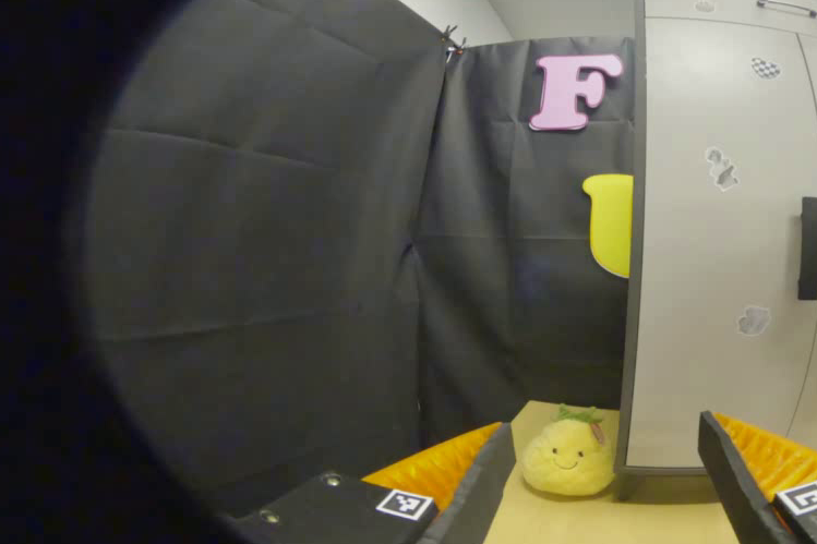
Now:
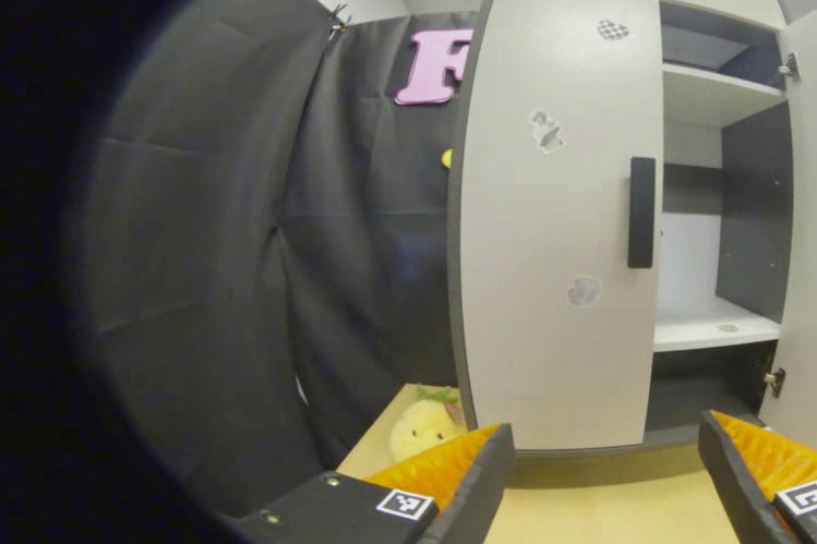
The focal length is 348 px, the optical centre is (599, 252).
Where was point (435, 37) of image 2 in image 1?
[561, 63]
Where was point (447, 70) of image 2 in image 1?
[579, 97]
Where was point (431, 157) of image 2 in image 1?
[571, 184]
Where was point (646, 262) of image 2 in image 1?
[813, 294]
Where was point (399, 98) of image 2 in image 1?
[533, 124]
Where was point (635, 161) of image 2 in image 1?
[805, 201]
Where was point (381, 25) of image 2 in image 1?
[500, 49]
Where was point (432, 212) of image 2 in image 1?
[574, 238]
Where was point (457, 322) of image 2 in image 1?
[630, 348]
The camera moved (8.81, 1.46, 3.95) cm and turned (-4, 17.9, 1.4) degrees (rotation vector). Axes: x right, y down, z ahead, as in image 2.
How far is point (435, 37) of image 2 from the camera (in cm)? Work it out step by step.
Match in image 1: (561, 63)
Lens distortion: too large to triangulate
Estimated depth ≈ 88.0 cm
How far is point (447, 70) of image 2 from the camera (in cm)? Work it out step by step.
Match in image 1: (579, 97)
Lens distortion: too large to triangulate
Estimated depth ≈ 91.1 cm
